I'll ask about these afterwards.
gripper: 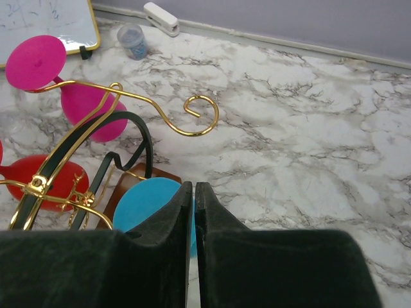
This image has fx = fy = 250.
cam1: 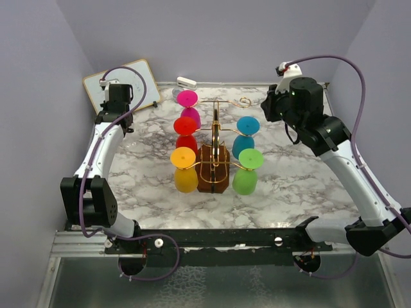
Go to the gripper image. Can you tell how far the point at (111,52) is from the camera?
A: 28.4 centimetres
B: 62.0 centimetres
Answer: B
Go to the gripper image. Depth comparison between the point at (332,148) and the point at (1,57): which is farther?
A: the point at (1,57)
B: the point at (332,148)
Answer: A
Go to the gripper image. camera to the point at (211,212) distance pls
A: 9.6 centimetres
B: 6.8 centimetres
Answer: A
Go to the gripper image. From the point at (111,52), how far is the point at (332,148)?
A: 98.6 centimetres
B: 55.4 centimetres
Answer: B
